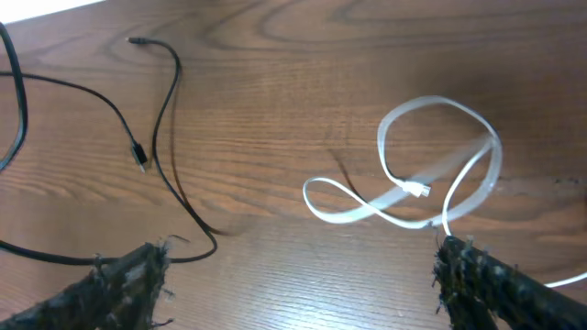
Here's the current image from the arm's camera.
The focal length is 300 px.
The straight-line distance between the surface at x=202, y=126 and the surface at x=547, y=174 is 377 mm.
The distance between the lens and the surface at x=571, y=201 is 250 mm.
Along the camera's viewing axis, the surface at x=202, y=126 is 400 mm out.
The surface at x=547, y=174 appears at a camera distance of 260 mm.
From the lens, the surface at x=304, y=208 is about 330 mm away.
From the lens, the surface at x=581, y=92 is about 262 mm away.
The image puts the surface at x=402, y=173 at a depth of 302 mm.
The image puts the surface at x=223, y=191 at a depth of 370 mm.
